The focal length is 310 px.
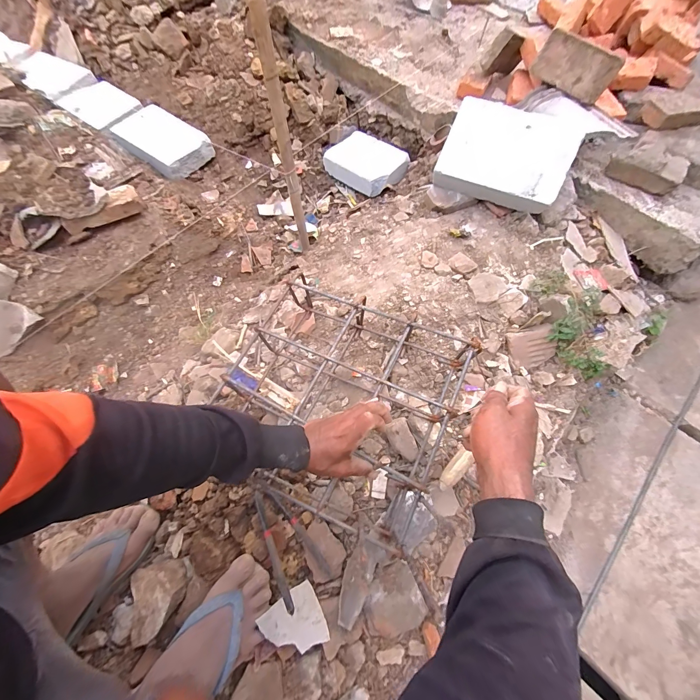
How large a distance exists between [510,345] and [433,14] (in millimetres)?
1518

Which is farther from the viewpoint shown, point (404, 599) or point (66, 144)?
point (66, 144)

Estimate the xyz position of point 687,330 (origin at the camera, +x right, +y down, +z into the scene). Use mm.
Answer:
(1019, -58, 940)

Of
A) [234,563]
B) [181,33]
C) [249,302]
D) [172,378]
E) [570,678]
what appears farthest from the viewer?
[181,33]

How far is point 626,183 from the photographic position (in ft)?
3.002

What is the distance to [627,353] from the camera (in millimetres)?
716

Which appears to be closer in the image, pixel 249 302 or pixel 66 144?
pixel 249 302

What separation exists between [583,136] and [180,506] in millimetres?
1271

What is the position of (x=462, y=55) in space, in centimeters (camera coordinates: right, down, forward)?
(43.9, -114.7, 121.6)

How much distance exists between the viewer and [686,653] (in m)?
0.635

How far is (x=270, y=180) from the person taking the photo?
1254 millimetres

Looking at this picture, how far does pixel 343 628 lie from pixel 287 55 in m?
1.913

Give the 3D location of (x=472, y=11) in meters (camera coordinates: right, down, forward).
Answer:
(0.549, -1.513, 1.392)

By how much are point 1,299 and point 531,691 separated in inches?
52.35

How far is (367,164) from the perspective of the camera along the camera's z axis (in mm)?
1190

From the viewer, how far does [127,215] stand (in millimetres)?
943

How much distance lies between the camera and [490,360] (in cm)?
72.6

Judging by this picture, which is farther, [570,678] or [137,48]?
[137,48]

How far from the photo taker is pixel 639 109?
3.209 ft

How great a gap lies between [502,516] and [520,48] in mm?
1427

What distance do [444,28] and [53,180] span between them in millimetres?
1560

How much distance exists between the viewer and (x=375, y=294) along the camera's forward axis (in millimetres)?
768

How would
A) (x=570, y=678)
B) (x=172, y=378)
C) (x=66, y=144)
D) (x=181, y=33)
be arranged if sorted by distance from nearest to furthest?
(x=570, y=678)
(x=172, y=378)
(x=66, y=144)
(x=181, y=33)
